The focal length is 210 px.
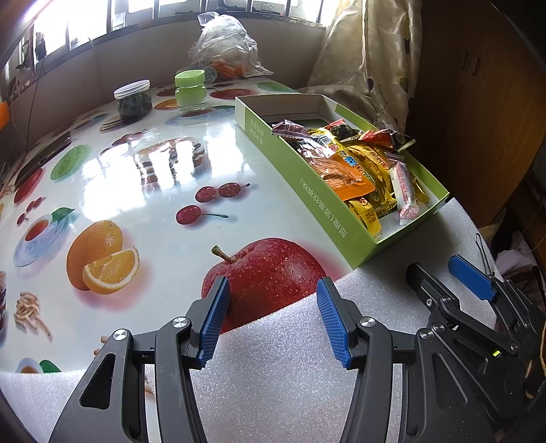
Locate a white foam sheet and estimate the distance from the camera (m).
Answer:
(290,381), 0.089 m

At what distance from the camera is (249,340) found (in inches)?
4.02

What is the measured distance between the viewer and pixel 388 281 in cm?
13.2

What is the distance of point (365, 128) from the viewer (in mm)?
237

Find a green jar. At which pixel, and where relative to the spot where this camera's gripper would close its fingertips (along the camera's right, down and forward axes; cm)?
[189, 90], offset (-13.1, -25.6, 13.4)

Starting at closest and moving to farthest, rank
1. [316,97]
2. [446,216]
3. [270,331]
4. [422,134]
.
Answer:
[270,331]
[446,216]
[316,97]
[422,134]

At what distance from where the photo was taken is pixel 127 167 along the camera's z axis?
187mm

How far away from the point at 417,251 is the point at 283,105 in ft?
0.847

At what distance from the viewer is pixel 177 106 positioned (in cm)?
30.0

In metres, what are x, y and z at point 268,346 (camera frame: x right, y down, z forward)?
(-0.002, 0.064, 0.101)

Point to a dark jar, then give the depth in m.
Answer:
(132, 100), 0.249 m

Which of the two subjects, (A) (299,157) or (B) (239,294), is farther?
(A) (299,157)

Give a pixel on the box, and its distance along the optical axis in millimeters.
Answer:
[307,184], 160 millimeters

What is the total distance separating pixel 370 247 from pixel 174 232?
0.136 m

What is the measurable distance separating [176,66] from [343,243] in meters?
0.627

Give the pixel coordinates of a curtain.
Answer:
(369, 57)

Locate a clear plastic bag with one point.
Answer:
[224,47]

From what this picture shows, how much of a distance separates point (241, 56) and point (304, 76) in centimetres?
36.7

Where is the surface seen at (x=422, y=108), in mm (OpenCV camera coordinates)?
(576, -458, 544)

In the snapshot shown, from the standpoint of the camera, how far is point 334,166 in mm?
174

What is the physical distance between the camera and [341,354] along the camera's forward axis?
0.068 meters

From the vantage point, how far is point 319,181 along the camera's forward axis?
0.474 feet

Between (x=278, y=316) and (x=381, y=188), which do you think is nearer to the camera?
(x=278, y=316)
